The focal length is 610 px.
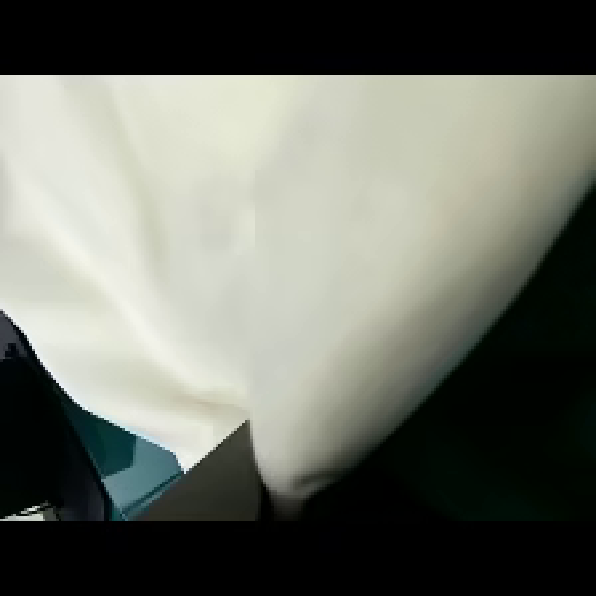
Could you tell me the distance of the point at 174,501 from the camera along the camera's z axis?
0.357 feet

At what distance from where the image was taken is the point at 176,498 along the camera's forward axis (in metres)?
0.109
